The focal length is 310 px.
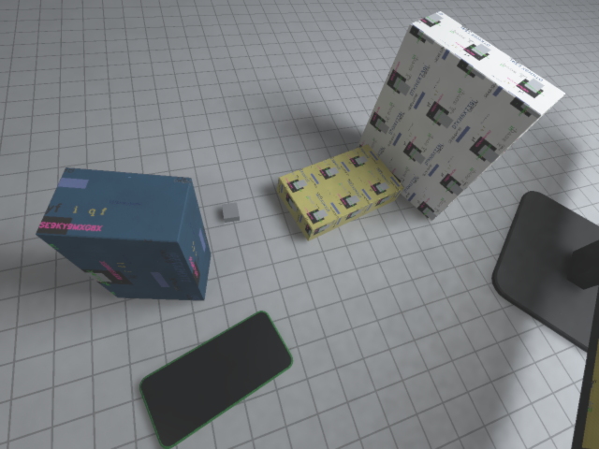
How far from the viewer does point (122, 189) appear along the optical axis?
24.4 cm

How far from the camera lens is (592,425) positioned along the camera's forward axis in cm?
27.7

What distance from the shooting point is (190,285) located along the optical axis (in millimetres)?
319

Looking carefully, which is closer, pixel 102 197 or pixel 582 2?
pixel 102 197

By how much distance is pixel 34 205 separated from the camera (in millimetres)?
397

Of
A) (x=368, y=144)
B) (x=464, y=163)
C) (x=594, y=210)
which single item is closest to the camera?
(x=464, y=163)

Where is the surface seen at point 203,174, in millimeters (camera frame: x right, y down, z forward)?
(-139, -72, 455)

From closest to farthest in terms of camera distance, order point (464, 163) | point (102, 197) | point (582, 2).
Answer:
1. point (102, 197)
2. point (464, 163)
3. point (582, 2)

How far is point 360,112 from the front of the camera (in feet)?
1.86

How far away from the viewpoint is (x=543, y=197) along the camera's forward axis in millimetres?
515

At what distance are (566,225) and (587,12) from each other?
856 millimetres

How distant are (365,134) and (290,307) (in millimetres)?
280

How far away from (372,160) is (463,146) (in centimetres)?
13.0

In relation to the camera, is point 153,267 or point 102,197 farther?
point 153,267

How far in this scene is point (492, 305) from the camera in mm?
420

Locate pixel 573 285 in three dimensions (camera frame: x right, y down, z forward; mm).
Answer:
(384, 86, 441)

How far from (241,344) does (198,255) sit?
0.11 metres

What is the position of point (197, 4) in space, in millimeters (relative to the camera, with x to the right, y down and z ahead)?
(-213, -461, 658)

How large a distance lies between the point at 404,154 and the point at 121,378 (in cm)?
43.4

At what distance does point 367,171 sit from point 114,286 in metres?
0.35

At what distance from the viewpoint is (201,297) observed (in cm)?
35.8

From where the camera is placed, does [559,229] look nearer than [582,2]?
Yes

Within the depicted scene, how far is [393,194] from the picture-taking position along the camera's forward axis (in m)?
0.45
